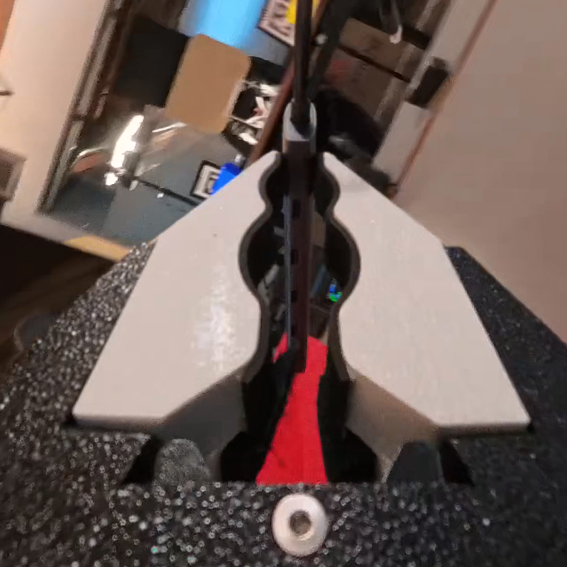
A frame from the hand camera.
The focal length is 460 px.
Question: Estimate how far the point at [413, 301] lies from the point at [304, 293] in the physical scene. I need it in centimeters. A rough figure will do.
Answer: As the crow flies, the point at [304, 293] to the point at [413, 301] is 7 centimetres.

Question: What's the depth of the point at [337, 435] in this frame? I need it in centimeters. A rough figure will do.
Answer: The point at [337, 435] has a depth from the camera of 25 centimetres.

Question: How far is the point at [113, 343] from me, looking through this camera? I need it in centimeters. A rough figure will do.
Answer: From the viewpoint of this photo, the point at [113, 343] is 8 centimetres away.

